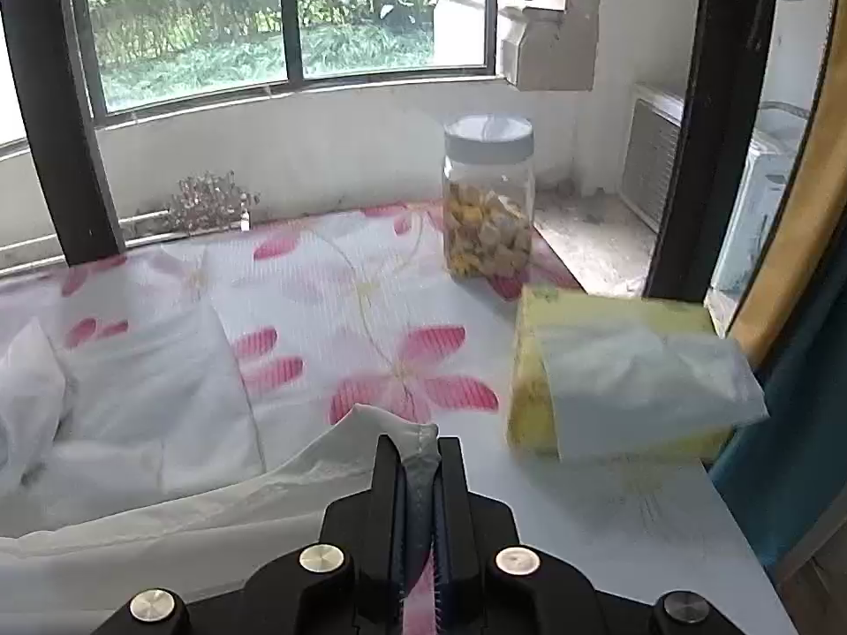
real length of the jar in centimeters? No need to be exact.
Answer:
12
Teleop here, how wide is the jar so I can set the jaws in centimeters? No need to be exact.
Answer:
6
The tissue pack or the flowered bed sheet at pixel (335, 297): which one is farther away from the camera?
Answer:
flowered bed sheet
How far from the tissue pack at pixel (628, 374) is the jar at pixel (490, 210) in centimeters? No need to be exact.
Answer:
18
